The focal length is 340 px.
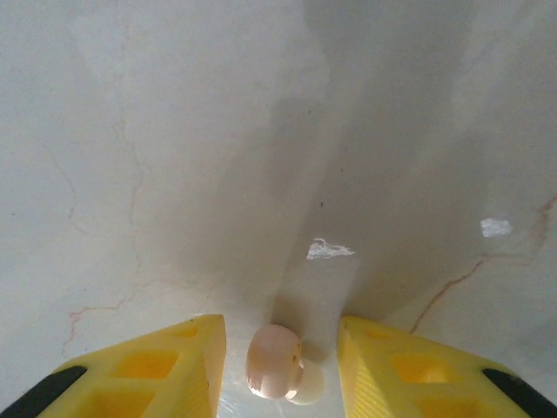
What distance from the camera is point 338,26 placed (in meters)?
0.058

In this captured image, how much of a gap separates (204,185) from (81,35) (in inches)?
1.56

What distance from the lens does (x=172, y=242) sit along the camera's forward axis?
0.091m

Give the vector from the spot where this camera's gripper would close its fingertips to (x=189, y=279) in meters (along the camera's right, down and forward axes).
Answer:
(-0.026, -0.014, 0.003)

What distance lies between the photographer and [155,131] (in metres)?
0.076

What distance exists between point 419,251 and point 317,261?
2.3 centimetres

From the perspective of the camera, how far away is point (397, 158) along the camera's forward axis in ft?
0.218

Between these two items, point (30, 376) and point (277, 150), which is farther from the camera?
point (30, 376)

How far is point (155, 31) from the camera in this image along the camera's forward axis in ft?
0.215

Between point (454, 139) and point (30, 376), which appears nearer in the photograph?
point (454, 139)

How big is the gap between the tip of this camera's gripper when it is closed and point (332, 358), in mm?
18

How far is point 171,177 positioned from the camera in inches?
3.19

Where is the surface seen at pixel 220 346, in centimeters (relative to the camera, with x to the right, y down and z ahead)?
(-1.4, 3.6, 8.8)

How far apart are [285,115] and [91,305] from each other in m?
0.094

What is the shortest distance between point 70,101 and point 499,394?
0.338 feet

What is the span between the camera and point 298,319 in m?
0.094

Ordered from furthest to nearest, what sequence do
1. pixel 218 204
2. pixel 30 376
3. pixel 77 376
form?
pixel 30 376 → pixel 218 204 → pixel 77 376

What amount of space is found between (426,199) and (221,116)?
0.149 ft

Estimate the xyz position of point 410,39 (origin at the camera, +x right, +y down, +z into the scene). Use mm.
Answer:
(22, -28, 56)

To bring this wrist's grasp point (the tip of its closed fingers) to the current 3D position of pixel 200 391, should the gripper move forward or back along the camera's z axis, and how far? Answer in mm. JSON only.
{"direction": "back", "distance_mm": 25}

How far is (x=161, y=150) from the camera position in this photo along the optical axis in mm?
78

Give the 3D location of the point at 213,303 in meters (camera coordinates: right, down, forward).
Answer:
(-0.018, 0.028, 0.099)

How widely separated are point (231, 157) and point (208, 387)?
51mm

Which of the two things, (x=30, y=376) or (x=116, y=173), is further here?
(x=30, y=376)

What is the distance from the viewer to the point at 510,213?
0.066 meters

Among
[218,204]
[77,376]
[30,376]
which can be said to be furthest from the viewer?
[30,376]

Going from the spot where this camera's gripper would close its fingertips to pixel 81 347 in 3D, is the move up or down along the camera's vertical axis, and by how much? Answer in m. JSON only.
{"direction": "down", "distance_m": 0.020}
